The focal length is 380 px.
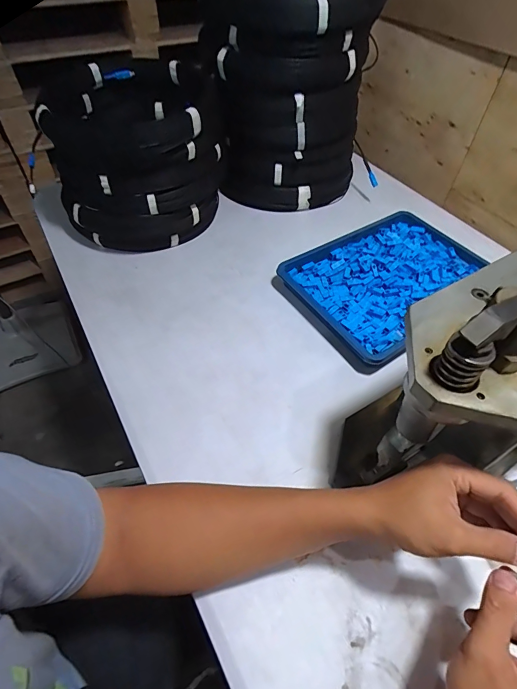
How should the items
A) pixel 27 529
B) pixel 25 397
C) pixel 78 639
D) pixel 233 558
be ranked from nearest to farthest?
pixel 27 529 → pixel 233 558 → pixel 78 639 → pixel 25 397

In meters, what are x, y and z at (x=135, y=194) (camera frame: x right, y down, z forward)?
(-0.191, -0.233, 0.587)

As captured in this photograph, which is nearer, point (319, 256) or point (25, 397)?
point (319, 256)

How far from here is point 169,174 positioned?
23.12 inches

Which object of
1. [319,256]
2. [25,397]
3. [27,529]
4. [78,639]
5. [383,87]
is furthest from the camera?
[25,397]

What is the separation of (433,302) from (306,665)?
0.34 meters

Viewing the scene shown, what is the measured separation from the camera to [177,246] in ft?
2.30

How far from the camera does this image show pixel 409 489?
320mm

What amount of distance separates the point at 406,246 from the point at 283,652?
61.5 centimetres

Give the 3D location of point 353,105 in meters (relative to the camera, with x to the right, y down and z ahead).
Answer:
(0.173, -0.437, 0.691)

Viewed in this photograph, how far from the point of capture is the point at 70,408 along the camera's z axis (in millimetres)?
1289

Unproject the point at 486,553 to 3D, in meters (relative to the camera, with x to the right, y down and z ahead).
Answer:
(0.172, 0.158, 0.286)

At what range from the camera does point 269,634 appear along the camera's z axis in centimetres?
35.1

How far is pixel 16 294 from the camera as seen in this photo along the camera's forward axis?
1.56m

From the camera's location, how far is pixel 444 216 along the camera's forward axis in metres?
0.93

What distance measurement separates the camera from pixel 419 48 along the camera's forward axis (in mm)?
820

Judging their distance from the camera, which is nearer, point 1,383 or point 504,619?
point 504,619

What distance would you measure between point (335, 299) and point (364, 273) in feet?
0.27

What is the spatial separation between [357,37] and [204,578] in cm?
76.3

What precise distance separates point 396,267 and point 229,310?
0.30m

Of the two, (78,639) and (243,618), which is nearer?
(243,618)

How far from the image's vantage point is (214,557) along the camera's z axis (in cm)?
33.8

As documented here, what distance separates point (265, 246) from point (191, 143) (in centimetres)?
22.4
